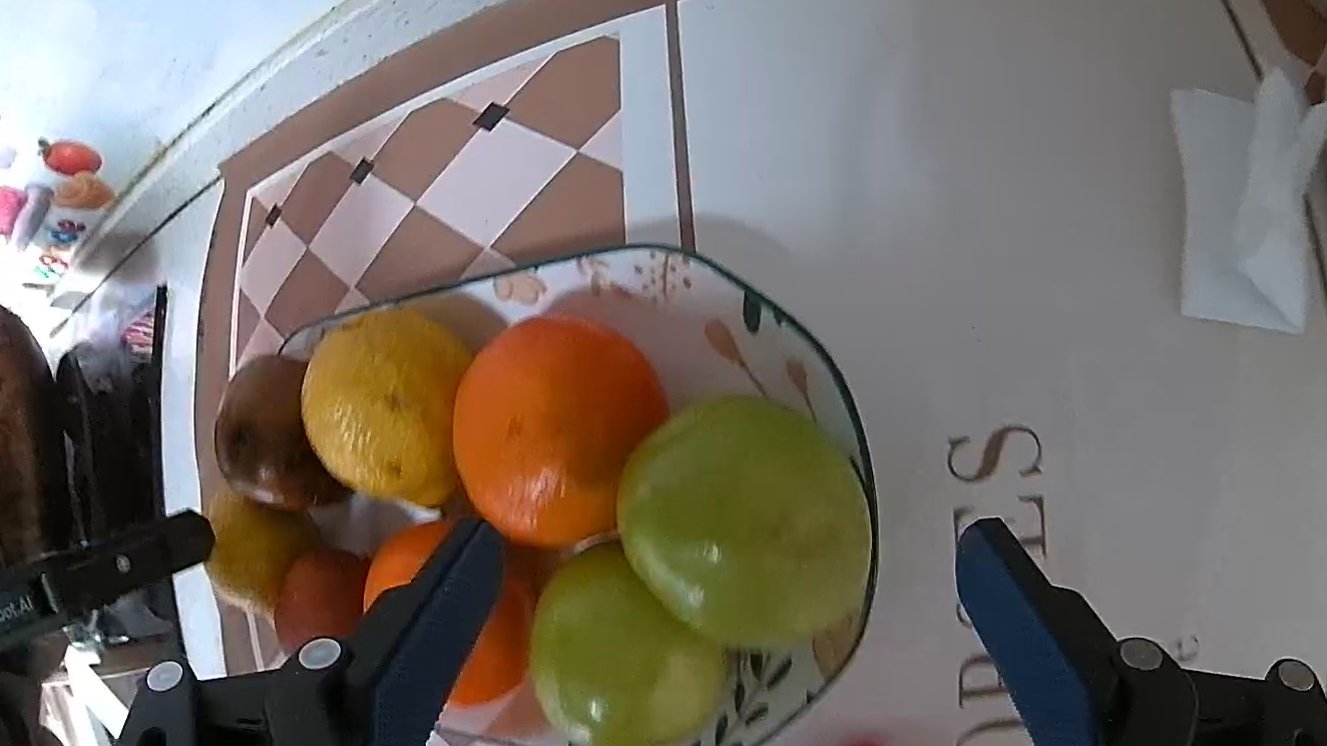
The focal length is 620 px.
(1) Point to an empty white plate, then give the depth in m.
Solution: I don't see an empty white plate.
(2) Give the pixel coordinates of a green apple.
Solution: [748, 521]
